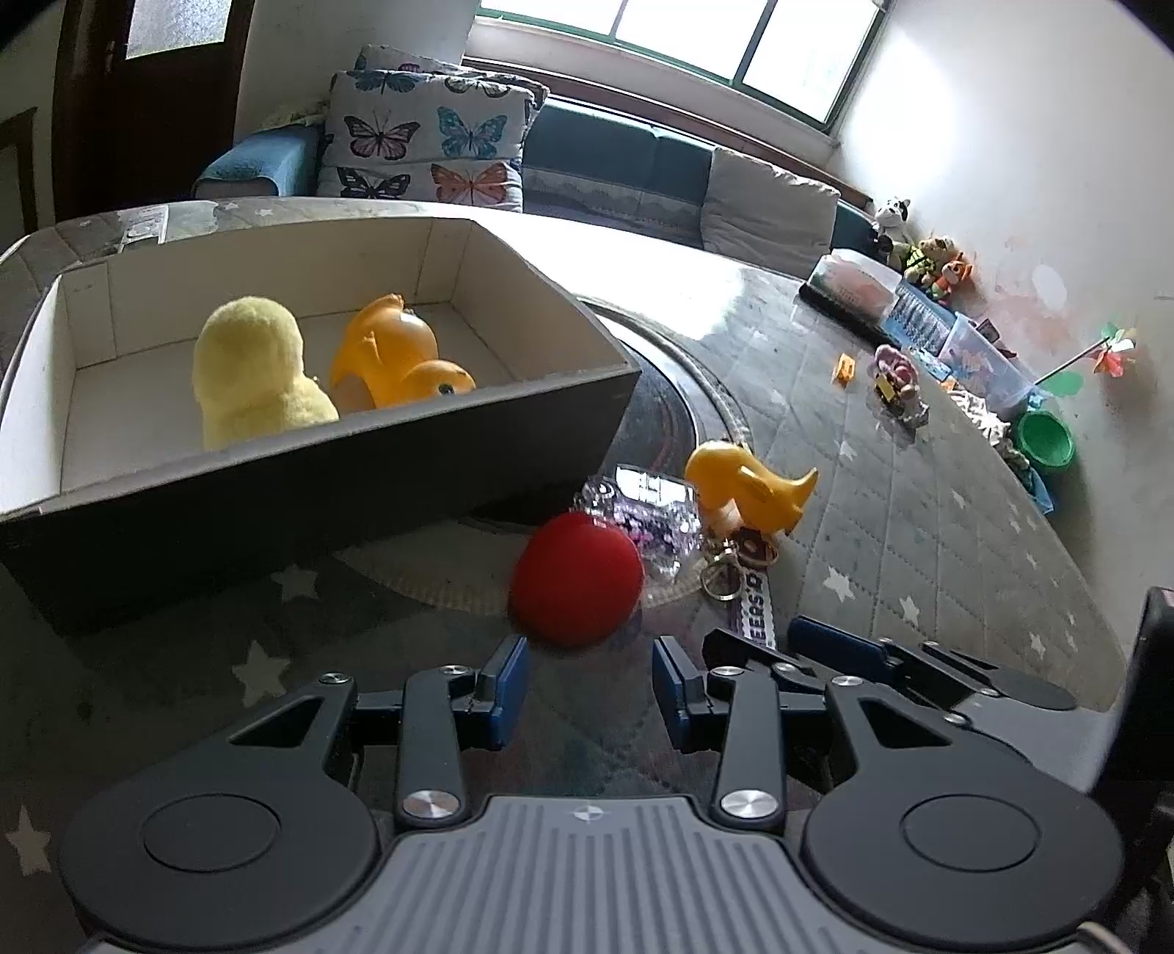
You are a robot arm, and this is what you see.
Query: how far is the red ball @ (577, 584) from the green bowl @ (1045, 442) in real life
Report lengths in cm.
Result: 209.0 centimeters.
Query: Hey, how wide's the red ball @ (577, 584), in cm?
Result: 5.1 centimeters.
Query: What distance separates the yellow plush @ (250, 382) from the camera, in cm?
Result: 16.6 centimeters.
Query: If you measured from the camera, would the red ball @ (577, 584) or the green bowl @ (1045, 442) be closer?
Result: The red ball.
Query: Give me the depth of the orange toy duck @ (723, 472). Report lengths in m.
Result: 0.289 meters.
